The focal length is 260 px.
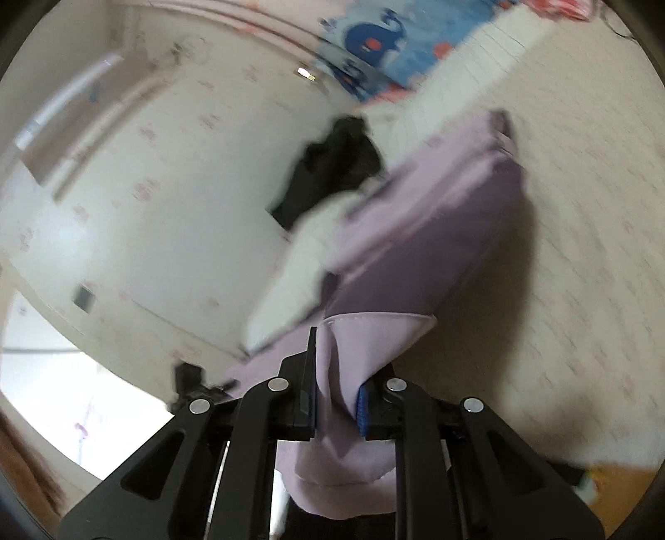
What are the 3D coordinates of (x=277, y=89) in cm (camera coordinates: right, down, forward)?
(-34.5, -114.4, 130.3)

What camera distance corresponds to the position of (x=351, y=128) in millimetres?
942

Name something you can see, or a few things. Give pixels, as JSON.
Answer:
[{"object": "white pillow", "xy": [290, 283]}]

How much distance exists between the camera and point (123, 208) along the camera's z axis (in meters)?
0.864

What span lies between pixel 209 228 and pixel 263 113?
2.659ft

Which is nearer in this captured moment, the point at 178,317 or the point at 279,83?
the point at 178,317

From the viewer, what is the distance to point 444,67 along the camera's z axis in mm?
683

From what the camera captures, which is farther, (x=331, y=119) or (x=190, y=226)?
(x=331, y=119)

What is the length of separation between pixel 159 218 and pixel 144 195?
0.152 m

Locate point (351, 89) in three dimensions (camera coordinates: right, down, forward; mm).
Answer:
(105, -933, 1076)

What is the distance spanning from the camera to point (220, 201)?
43.83 inches

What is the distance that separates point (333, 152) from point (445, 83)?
1.666ft

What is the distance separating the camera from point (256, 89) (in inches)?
50.63

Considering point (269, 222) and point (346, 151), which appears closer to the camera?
point (346, 151)

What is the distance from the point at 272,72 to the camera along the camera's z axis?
3.852ft

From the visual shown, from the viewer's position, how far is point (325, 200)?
3.309 feet

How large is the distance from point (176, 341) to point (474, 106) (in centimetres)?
134.4

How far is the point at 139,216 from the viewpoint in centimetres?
90.4
